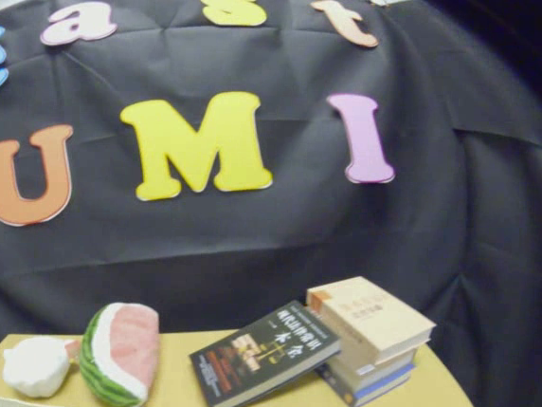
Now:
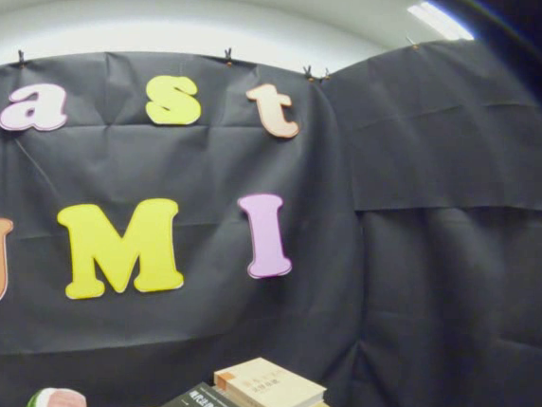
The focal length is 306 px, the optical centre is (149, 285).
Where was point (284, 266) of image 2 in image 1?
[386, 173]
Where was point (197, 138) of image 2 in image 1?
[269, 38]
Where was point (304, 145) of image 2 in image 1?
[388, 56]
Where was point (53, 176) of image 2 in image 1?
[111, 78]
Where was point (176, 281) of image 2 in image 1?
[264, 179]
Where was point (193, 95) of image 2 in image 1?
[254, 1]
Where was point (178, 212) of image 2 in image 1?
[260, 105]
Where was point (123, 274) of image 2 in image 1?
[201, 172]
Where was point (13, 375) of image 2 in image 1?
[82, 290]
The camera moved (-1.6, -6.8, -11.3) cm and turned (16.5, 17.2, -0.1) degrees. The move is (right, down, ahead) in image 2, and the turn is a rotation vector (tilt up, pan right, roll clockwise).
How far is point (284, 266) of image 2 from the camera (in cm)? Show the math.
Same point in image 1: (386, 173)
Lens distortion: too large to triangulate
Estimated depth ~ 95.4 cm
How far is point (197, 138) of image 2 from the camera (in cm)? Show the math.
Same point in image 1: (269, 38)
Lens distortion: too large to triangulate
Estimated depth ~ 88.5 cm
